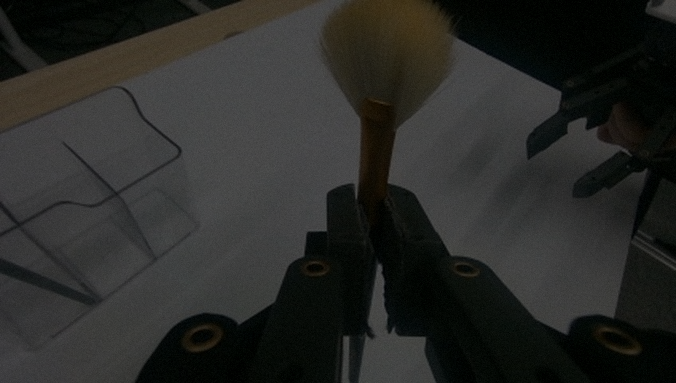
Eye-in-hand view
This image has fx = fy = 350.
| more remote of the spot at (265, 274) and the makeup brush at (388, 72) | The spot at (265, 274) |
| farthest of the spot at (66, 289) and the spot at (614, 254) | The spot at (614, 254) |
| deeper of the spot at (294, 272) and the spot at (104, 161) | The spot at (104, 161) |
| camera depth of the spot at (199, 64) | 39.5cm |
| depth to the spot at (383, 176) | 9.6cm |
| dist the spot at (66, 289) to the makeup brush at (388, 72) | 22.1cm |
